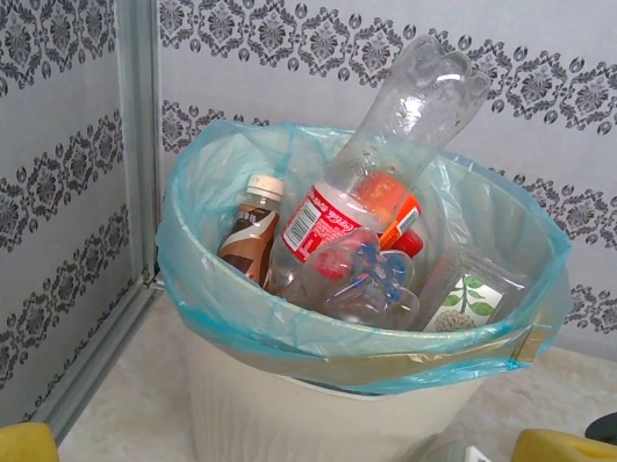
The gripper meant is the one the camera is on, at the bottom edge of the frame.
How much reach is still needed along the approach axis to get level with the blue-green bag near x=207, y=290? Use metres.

0.155

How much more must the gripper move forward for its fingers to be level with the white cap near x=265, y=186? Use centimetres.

32.1

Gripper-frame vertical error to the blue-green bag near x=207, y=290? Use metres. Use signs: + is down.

0.043

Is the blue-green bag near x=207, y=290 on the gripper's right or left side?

left

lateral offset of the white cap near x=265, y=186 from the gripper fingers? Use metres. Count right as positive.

-0.016

